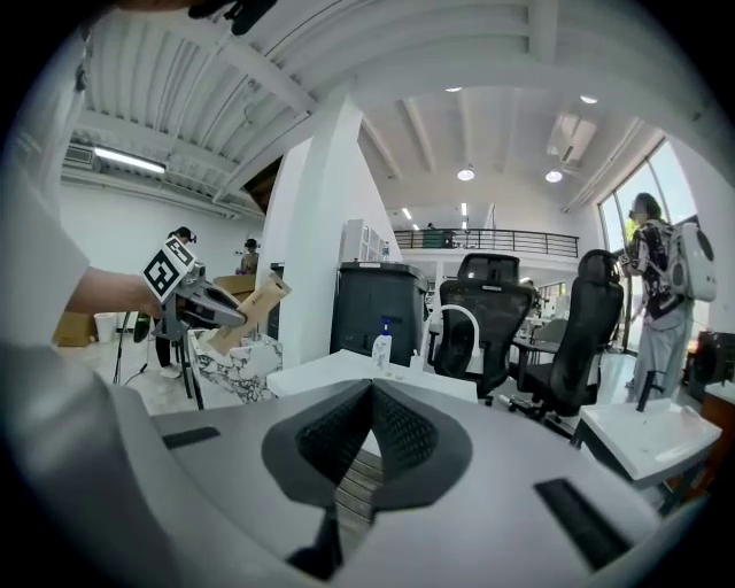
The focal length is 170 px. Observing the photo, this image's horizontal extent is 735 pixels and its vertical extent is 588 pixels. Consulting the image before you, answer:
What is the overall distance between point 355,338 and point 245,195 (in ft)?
10.867

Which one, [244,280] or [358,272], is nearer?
[358,272]

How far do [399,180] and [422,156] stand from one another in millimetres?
1196

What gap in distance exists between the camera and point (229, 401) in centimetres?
65.0

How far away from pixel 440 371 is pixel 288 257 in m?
1.171

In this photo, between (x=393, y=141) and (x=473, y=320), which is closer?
(x=473, y=320)

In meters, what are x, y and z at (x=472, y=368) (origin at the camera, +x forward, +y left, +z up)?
(0.884, -0.601, -0.429)

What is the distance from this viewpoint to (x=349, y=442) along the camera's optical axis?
7.8cm

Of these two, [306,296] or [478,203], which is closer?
[306,296]

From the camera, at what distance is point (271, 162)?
5.578 ft

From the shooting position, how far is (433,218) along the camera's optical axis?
19.777 feet

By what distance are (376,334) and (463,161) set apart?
655.9 cm

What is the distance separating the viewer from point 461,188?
489.1cm

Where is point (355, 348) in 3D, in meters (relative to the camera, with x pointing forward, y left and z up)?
(1.069, 0.092, -0.342)

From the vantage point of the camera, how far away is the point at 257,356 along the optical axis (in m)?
0.804

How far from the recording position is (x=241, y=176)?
1.912m

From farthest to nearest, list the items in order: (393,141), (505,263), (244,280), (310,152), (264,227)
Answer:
1. (393,141)
2. (244,280)
3. (264,227)
4. (310,152)
5. (505,263)

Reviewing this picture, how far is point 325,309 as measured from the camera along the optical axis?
1028 millimetres

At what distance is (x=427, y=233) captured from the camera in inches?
246.91

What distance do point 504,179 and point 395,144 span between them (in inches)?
149.18

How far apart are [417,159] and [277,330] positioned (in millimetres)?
6622

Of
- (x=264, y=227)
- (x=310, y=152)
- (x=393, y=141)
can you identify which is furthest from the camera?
(x=393, y=141)

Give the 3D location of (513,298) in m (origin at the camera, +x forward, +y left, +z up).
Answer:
(0.743, -0.744, -0.016)
